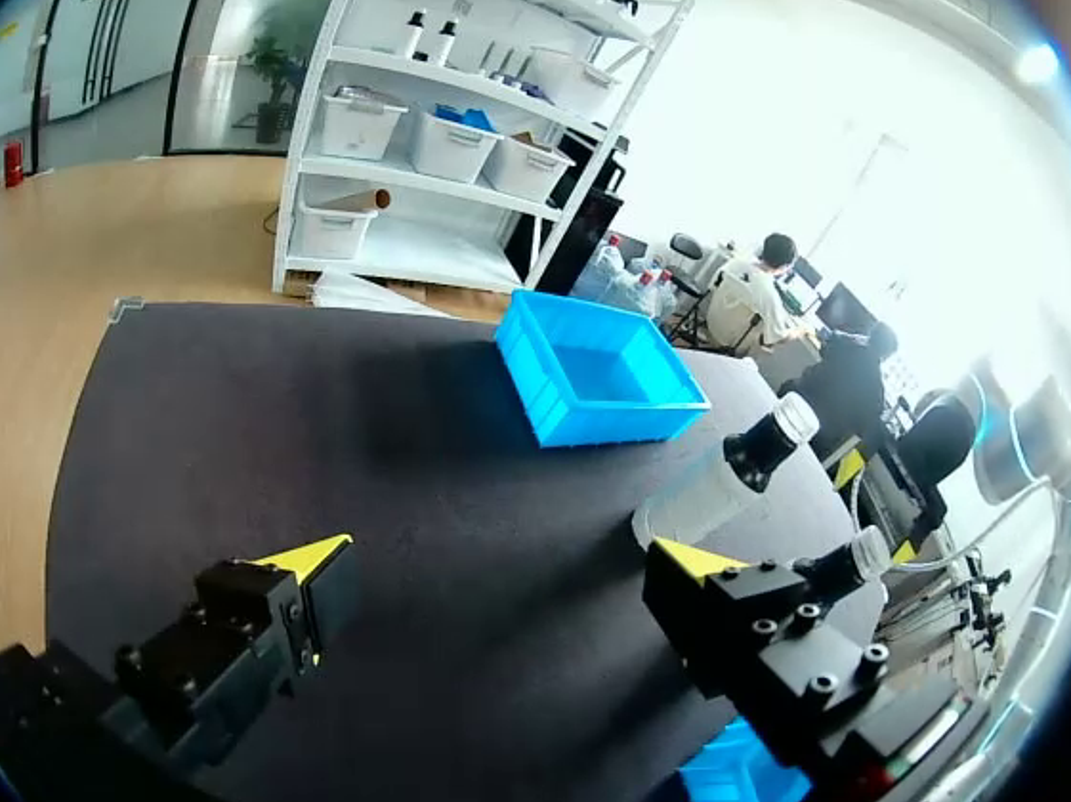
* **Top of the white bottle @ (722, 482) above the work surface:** 19.0 cm
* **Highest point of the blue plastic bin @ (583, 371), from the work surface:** 7.1 cm
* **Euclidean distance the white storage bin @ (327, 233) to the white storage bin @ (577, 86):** 108.9 cm
